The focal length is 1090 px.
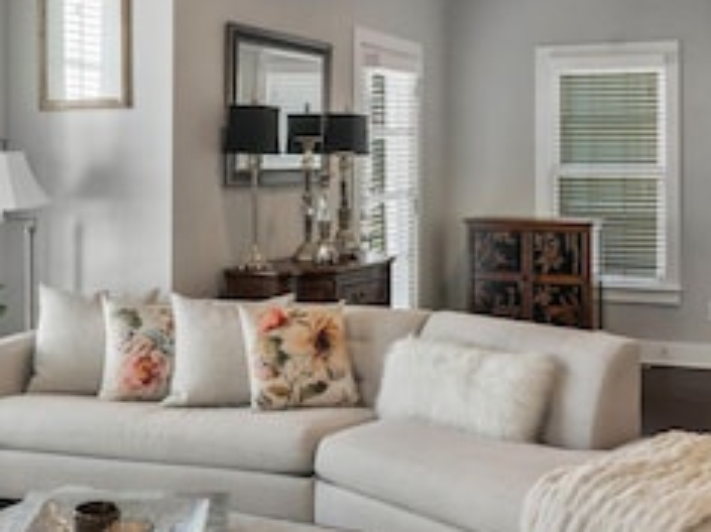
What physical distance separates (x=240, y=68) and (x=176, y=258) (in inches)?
38.8

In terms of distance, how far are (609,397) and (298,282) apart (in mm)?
2001

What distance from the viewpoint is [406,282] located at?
23.7 ft

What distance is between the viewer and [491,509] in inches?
120

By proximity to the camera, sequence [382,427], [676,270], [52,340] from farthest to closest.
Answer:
[676,270]
[52,340]
[382,427]

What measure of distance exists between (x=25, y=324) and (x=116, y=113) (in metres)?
1.09

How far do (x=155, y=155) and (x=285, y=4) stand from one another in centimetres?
127

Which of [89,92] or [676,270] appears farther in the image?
[676,270]

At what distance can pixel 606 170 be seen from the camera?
736 centimetres

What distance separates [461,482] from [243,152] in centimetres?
238

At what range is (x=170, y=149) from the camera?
4.71 meters

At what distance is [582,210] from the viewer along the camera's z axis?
7449 mm

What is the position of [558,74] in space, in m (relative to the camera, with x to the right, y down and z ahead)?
(1.40, -1.33, 7.42)

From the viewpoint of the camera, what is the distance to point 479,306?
22.7ft

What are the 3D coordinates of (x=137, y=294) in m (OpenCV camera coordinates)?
(-0.89, 0.11, 4.55)

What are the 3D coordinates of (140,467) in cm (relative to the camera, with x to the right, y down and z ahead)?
(-74, 68, 389)

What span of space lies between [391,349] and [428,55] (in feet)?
12.4

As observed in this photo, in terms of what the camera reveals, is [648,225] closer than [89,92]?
No

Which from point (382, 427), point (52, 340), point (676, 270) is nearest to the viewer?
point (382, 427)

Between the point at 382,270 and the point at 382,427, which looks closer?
the point at 382,427

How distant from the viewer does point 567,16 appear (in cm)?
736

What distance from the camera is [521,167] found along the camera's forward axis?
7.61 m

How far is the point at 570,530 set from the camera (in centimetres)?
282
